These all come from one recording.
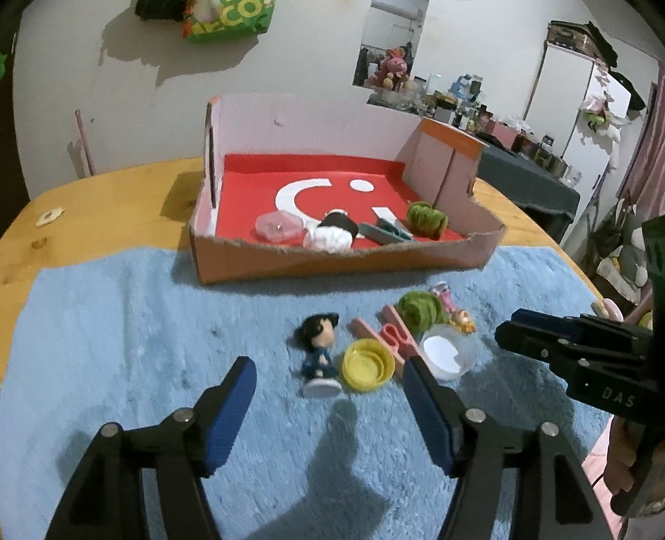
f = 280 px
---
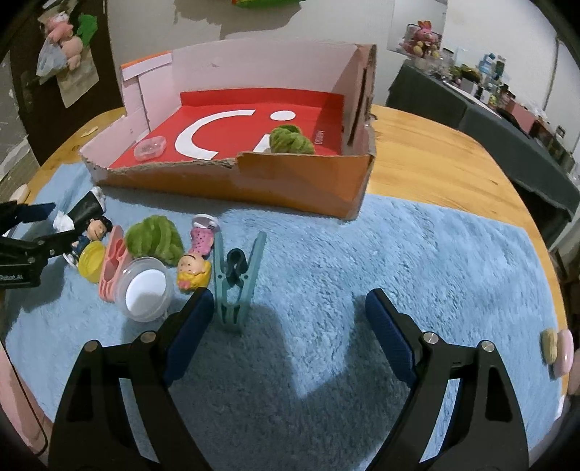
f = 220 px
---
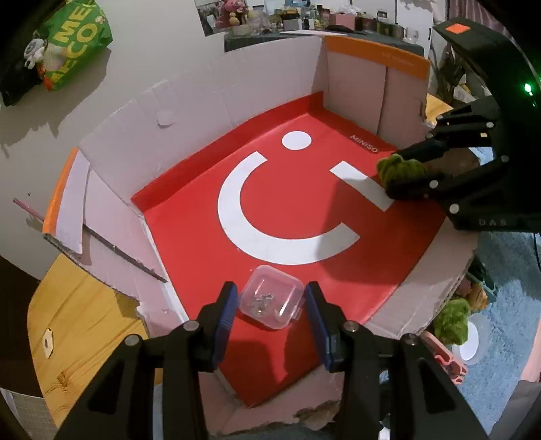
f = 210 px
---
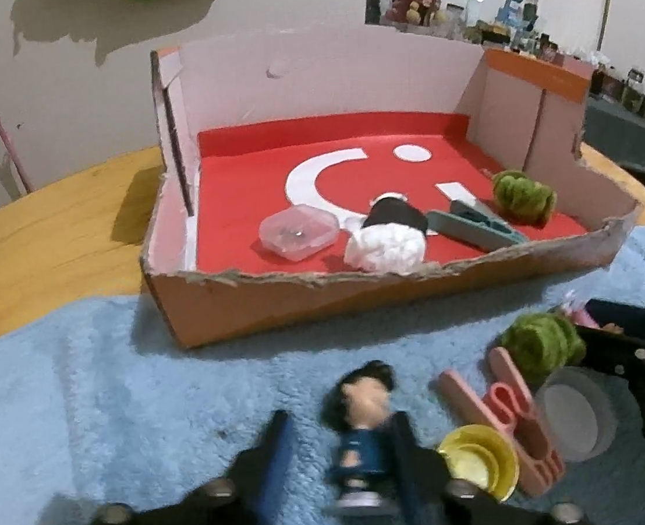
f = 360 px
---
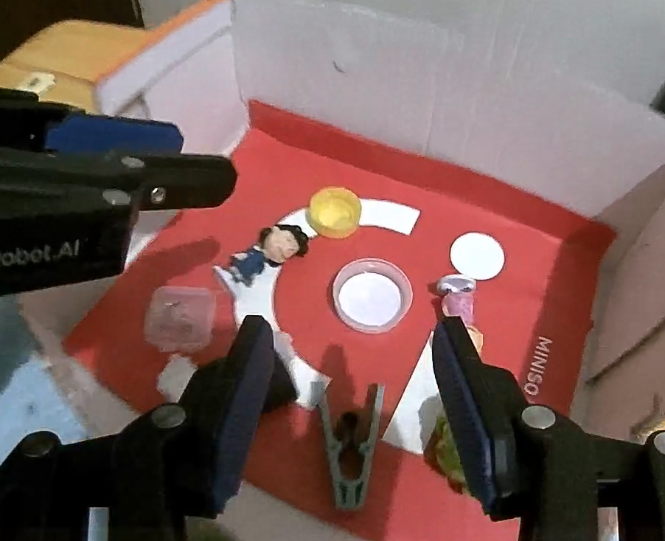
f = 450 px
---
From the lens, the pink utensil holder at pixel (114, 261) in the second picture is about 12.0cm away.
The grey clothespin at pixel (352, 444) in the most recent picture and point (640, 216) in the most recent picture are 19.3cm apart.
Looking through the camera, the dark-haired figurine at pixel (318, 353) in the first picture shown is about 14.4cm away.
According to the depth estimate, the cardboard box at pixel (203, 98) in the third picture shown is 14.4cm from the camera.
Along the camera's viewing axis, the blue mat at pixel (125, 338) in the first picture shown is 13.5cm out.
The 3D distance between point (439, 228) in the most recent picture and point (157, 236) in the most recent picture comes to 16.7cm.
